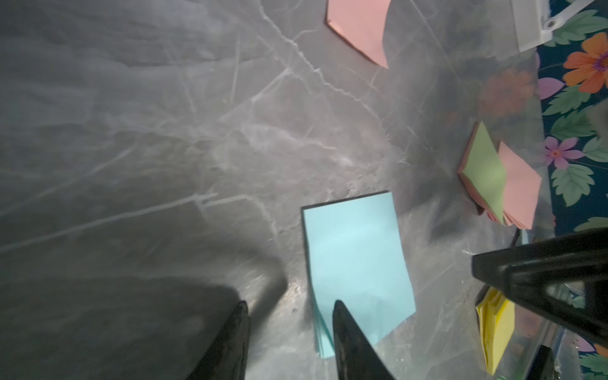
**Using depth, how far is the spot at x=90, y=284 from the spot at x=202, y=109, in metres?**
The vector from the spot at x=90, y=284 to the spot at x=202, y=109 has a length of 0.072 m.

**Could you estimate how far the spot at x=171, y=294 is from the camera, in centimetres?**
From where the picture was taken, the spot at x=171, y=294 is about 8.3 cm away.

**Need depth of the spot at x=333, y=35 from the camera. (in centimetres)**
The spot at x=333, y=35 sits 13.0 cm from the camera.

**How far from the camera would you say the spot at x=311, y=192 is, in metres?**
From the lens, the spot at x=311, y=192 is about 0.118 m away.

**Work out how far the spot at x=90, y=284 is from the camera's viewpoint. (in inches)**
The camera sees the spot at x=90, y=284 at a depth of 2.8 in.

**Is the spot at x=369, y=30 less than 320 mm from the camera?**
Yep.

